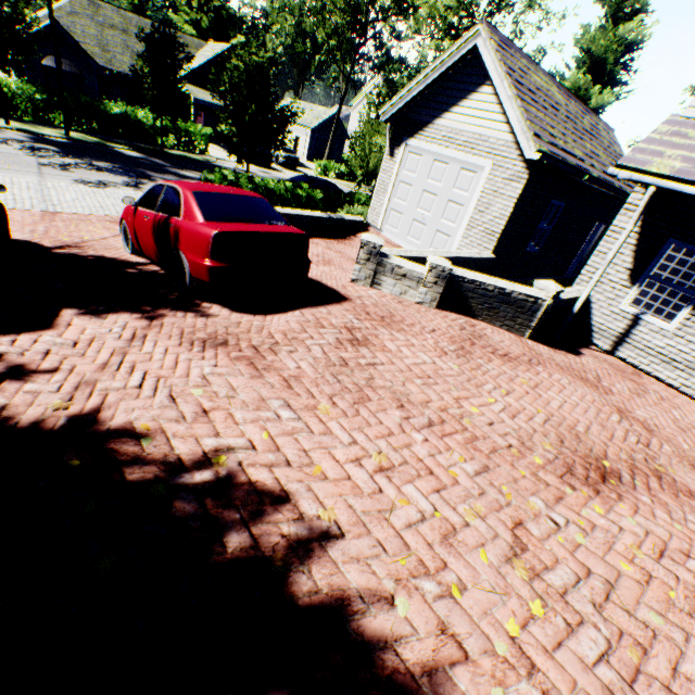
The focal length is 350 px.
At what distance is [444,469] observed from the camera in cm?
337

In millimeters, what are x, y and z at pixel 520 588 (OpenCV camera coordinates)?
(1284, 1783, 2576)

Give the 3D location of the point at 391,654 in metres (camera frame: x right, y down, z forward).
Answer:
(0.26, 1.81, 2.04)

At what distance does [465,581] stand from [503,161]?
32.8 ft

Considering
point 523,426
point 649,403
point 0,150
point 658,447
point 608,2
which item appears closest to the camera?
point 523,426

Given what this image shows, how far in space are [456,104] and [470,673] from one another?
39.7ft

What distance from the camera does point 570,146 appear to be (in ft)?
32.6

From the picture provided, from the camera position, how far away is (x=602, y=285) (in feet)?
26.2

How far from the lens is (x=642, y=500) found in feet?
12.6

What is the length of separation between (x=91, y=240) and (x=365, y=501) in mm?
8796

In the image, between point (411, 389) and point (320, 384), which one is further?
point (411, 389)

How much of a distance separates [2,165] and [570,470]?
1892cm

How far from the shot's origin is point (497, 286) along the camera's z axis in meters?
6.61

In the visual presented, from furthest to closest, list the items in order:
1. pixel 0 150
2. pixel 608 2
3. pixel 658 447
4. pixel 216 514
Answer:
pixel 608 2
pixel 0 150
pixel 658 447
pixel 216 514

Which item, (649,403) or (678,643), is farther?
(649,403)

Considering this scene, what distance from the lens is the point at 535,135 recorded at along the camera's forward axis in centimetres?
820

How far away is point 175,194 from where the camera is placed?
18.2 feet

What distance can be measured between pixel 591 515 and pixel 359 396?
2.54 meters

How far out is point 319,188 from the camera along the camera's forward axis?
51.3ft

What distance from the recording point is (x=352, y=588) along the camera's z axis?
7.52 ft

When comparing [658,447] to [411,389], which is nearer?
[411,389]

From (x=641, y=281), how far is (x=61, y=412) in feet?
32.9

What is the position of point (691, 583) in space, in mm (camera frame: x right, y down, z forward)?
(3031, 2083, 3064)
